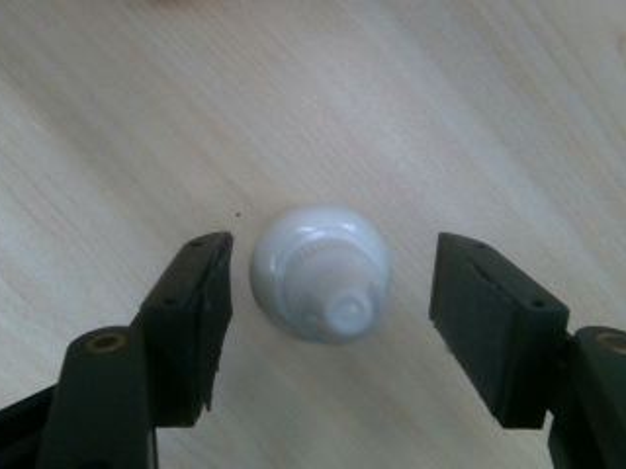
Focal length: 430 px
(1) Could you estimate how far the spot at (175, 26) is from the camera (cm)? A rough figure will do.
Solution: 14
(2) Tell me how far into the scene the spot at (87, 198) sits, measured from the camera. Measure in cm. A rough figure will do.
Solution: 14
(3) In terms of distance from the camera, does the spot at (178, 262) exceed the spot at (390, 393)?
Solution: No.
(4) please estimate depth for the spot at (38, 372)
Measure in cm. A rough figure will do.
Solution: 14
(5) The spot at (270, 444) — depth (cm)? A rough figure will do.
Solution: 15
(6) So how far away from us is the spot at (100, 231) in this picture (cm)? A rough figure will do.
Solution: 14
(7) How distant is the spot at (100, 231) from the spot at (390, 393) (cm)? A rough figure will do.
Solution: 12
